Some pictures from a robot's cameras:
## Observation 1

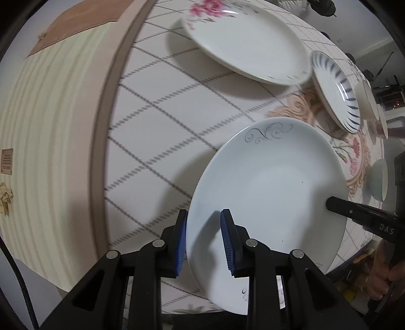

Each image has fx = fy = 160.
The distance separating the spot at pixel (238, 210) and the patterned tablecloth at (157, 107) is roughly 117 millimetres.
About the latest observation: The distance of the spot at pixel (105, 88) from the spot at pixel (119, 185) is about 102 millimetres.
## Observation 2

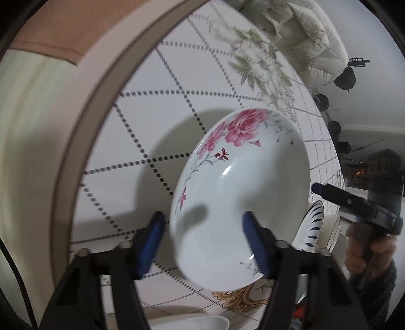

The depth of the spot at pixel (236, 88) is 136 millimetres.
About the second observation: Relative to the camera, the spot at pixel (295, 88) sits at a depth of 192 millimetres.
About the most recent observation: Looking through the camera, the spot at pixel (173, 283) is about 129 millimetres away.
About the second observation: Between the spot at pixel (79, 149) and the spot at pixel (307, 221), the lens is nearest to the spot at pixel (79, 149).
